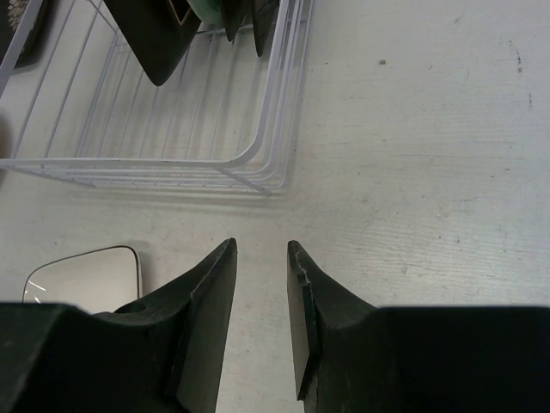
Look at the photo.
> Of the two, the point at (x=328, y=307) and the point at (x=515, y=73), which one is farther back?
point at (x=515, y=73)
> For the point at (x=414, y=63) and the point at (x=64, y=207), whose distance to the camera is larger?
point at (x=64, y=207)
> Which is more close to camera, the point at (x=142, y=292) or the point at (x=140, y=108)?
point at (x=142, y=292)
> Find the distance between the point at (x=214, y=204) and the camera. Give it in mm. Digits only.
347
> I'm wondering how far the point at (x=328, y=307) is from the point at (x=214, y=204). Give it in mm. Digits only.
281
